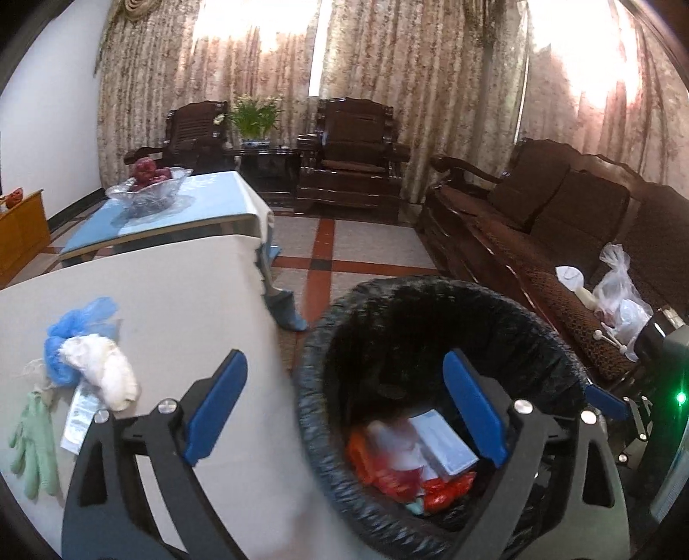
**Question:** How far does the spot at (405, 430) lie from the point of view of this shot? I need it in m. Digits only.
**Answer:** 0.37

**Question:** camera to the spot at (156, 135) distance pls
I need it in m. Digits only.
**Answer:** 2.14

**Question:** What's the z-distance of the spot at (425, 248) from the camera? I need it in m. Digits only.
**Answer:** 1.72

